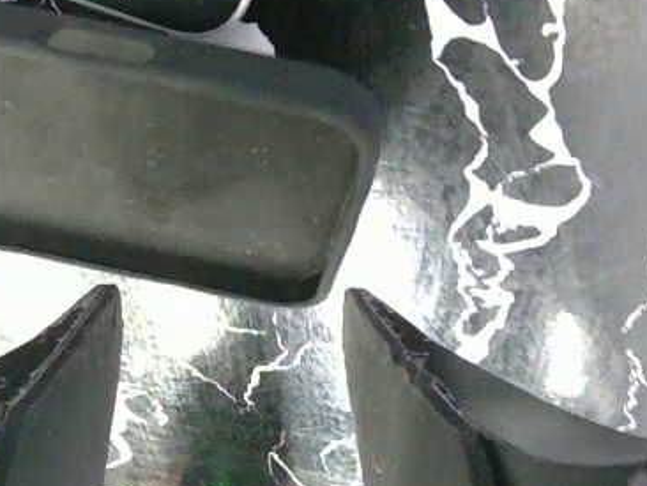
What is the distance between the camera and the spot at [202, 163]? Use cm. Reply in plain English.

Seen from the camera, the spot at [202, 163] lies at a depth of 15.1 centimeters.

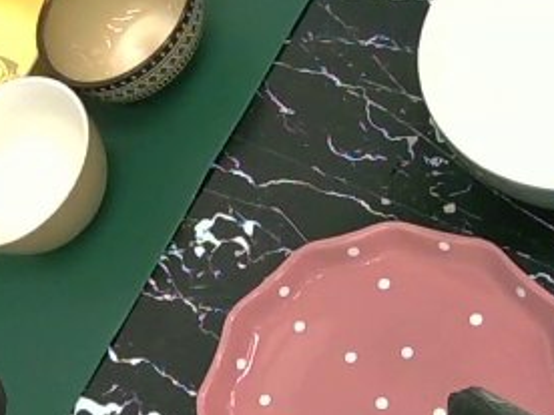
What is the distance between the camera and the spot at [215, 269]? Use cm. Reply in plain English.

Seen from the camera, the spot at [215, 269] lies at a depth of 46.9 centimeters.

